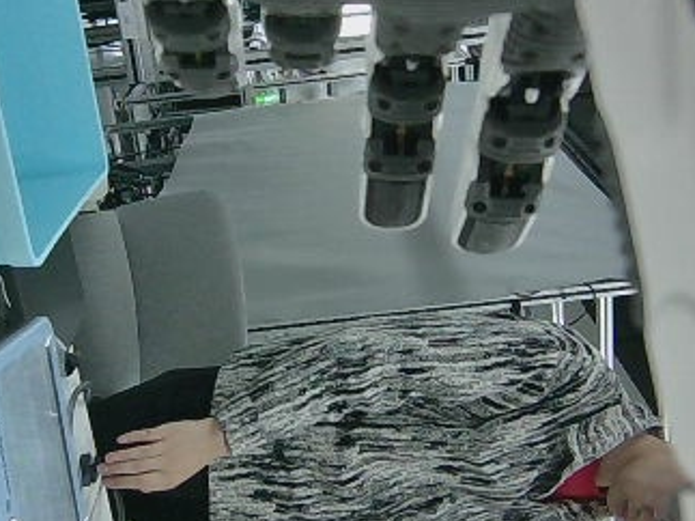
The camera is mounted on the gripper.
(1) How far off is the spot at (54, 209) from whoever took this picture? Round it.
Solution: The camera depth at the spot at (54, 209) is 69 cm.
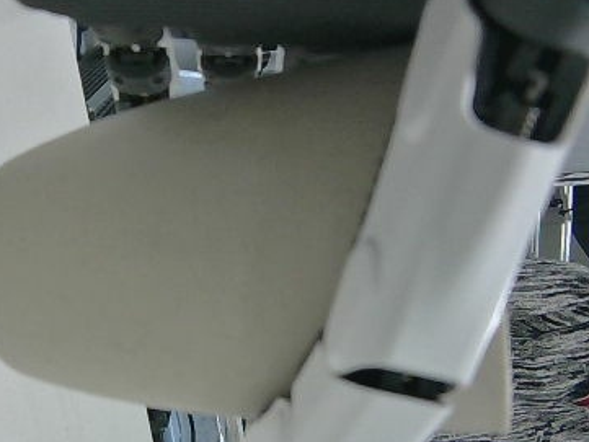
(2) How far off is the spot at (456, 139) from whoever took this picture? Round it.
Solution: The camera depth at the spot at (456, 139) is 9 cm.
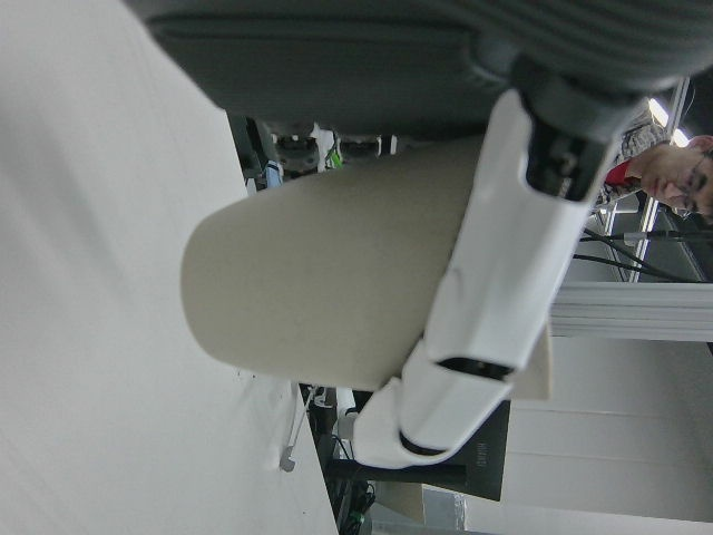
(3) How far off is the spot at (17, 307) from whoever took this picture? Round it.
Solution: The camera depth at the spot at (17, 307) is 29 cm.
